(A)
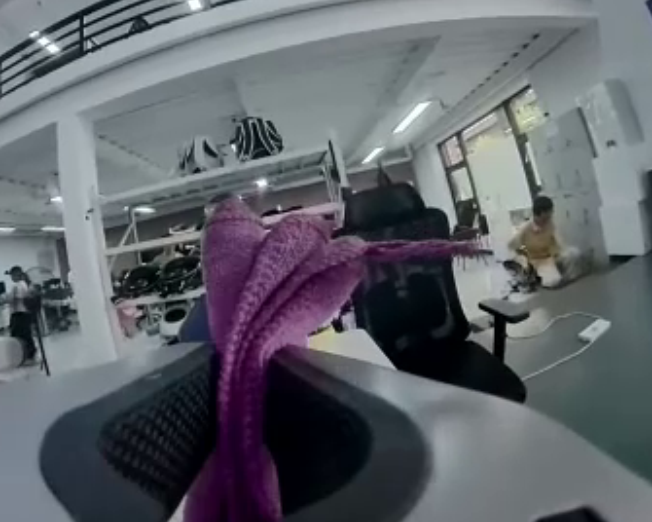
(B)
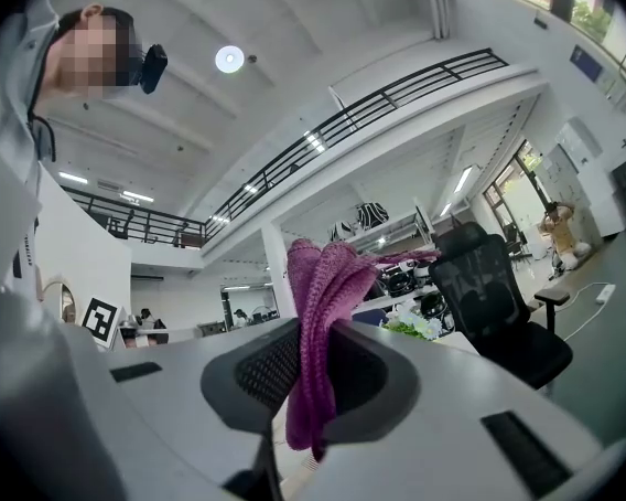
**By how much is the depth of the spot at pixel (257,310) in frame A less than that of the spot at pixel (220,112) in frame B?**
3.12 meters

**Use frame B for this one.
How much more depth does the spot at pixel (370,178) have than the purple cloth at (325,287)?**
roughly 2.41 meters

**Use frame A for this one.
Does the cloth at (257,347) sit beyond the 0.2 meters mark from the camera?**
nope

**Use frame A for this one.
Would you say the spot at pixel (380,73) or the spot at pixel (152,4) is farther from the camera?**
the spot at pixel (380,73)

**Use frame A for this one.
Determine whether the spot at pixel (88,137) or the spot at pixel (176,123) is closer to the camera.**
the spot at pixel (88,137)

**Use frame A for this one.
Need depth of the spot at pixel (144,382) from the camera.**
roughly 0.07 meters

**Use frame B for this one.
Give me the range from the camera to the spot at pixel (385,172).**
roughly 2.45 meters

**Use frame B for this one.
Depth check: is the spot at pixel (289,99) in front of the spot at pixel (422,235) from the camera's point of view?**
nope

